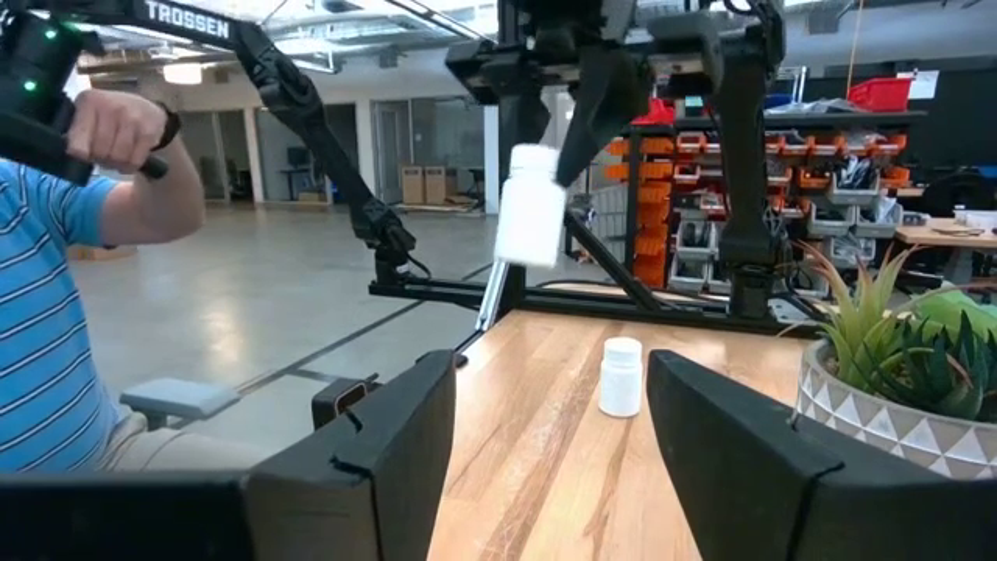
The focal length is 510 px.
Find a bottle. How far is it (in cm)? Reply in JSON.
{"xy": [535, 197], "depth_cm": 30.1}
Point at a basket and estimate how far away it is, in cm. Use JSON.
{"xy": [880, 94], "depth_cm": 193.0}
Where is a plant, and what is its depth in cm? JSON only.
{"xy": [915, 351], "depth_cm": 26.3}
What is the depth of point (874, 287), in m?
0.291
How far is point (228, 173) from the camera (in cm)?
548.7
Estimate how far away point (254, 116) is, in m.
5.423
